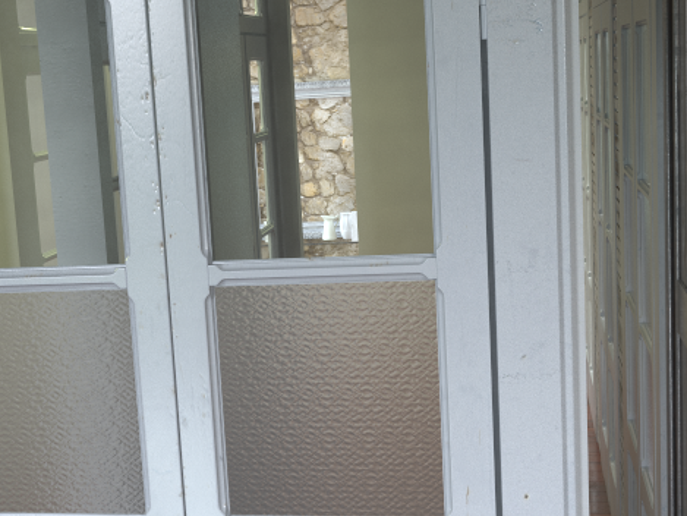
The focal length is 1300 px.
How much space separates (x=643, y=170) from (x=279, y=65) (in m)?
1.93

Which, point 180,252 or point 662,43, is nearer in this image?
point 180,252

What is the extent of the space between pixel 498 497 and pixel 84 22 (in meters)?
1.01

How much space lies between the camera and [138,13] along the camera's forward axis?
203 cm

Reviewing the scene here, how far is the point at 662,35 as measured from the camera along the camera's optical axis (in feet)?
9.68

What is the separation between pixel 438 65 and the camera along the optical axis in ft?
6.51

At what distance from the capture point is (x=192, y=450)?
2.13m

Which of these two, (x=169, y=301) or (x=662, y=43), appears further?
(x=662, y=43)

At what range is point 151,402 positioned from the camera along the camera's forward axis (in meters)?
2.13

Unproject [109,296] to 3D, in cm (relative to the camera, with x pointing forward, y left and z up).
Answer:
(212, 39, -6)

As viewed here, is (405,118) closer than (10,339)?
Yes

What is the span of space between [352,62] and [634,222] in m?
2.05

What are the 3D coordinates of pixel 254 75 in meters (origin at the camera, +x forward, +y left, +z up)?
(2.04, 0.14, 0.29)

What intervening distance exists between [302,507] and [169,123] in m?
0.67

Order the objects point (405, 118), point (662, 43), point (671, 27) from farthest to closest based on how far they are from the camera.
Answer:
point (662, 43)
point (671, 27)
point (405, 118)

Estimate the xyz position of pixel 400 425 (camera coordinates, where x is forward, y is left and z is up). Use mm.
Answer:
(2094, -90, -270)

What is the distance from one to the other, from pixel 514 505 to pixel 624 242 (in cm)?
239

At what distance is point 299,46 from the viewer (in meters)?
2.02

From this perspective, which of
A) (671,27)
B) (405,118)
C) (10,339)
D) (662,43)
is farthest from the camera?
(662,43)

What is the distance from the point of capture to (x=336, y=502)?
2127 millimetres

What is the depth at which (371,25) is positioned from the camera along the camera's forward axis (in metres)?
2.00

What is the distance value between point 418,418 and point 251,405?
0.89ft

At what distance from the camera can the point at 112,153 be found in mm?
2087
